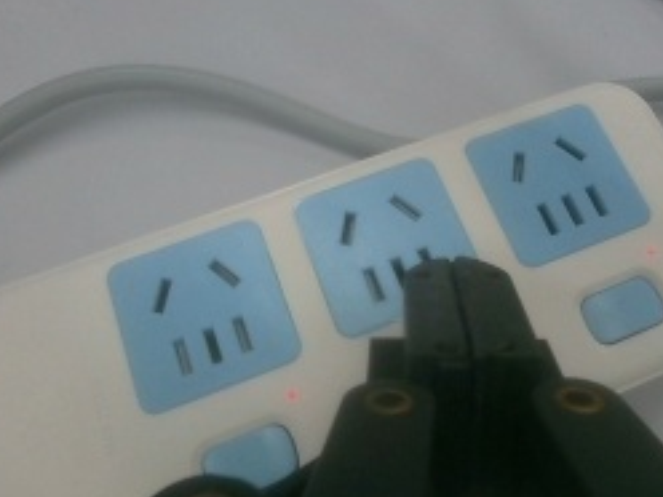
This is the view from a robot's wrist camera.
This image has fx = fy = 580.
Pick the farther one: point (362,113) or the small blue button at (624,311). Point (362,113).
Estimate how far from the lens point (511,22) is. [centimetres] About 18.6 centimetres.
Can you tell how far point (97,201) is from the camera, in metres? About 0.173 metres.
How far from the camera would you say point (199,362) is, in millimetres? About 124 millimetres.
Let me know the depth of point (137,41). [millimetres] About 192 millimetres.
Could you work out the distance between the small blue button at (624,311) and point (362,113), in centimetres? About 9.6 centimetres.
